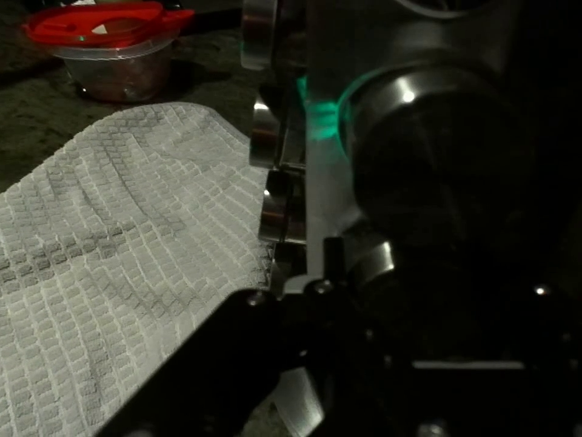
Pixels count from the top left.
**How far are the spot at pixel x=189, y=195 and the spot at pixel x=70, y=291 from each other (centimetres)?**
14.9 cm

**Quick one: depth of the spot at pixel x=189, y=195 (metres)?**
0.485 m

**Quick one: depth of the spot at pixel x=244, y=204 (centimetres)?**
44.2 cm

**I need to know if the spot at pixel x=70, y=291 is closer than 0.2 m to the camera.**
no

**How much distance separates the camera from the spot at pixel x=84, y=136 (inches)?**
21.7 in

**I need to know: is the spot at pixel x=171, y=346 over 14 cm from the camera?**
yes

